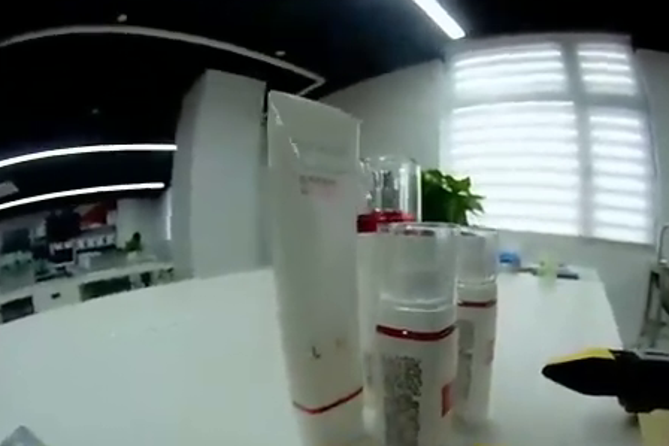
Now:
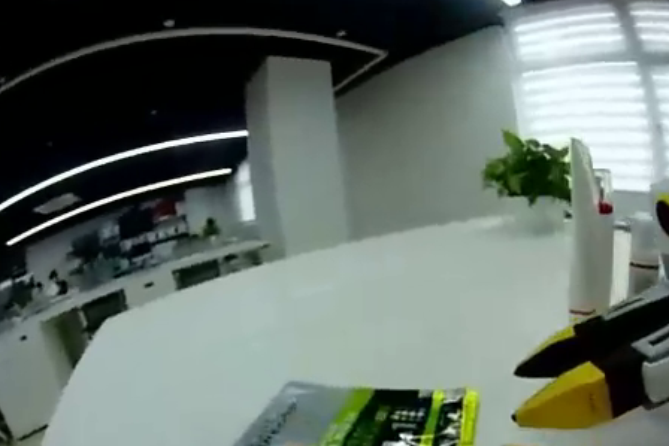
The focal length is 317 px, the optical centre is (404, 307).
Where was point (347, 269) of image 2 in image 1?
[190, 303]
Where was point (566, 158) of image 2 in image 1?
[466, 193]
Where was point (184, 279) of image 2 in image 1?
[94, 293]
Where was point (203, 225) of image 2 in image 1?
[129, 239]
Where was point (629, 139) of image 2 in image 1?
[557, 180]
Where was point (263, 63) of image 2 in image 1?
[202, 75]
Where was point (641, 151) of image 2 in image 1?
[568, 193]
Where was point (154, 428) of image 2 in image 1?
out of view
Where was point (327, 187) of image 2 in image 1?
[243, 213]
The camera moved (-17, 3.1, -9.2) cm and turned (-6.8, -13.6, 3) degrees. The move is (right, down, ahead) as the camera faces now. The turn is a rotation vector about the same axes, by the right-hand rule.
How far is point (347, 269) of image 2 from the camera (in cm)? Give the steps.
In image 1: (190, 303)
Lens distortion: too large to triangulate
Estimated depth ≈ 71.8 cm
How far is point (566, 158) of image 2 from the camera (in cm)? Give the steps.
In image 1: (466, 193)
Lens distortion: too large to triangulate
Estimated depth ≈ 92.7 cm
